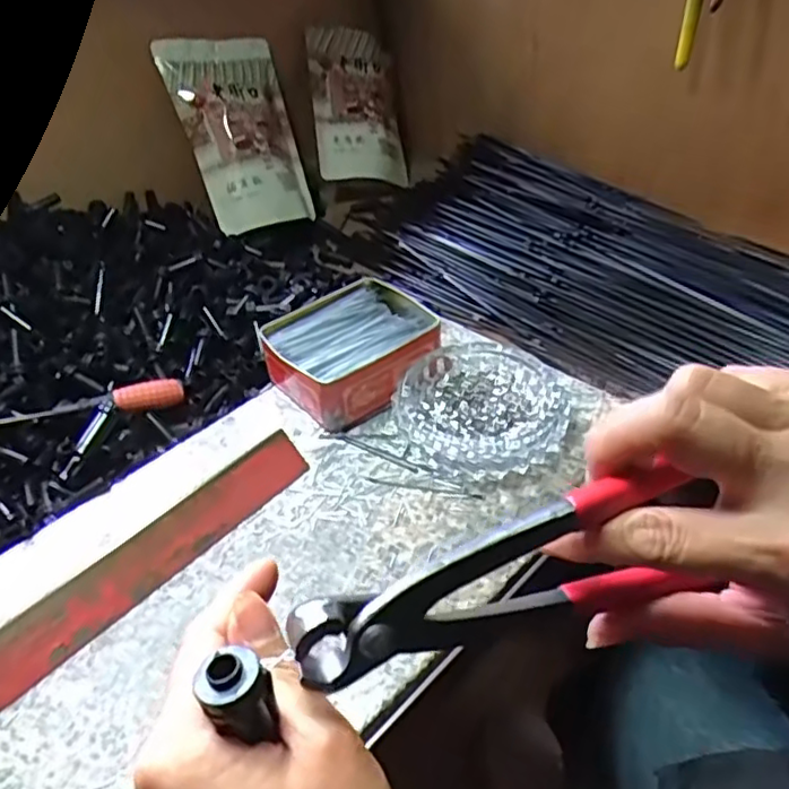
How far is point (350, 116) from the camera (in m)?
0.84
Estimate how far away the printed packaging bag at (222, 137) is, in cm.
76.1
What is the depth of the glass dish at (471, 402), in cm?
50.8
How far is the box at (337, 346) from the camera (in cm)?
56.2
